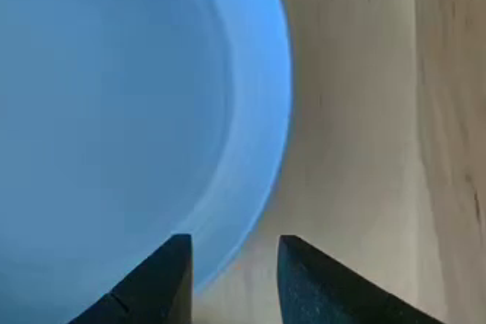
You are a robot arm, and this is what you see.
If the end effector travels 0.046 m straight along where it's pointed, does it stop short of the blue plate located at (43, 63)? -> yes
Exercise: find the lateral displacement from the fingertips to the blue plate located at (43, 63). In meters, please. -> left: 0.076 m
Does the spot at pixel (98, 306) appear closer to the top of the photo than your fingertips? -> no
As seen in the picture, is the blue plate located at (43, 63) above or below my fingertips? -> above
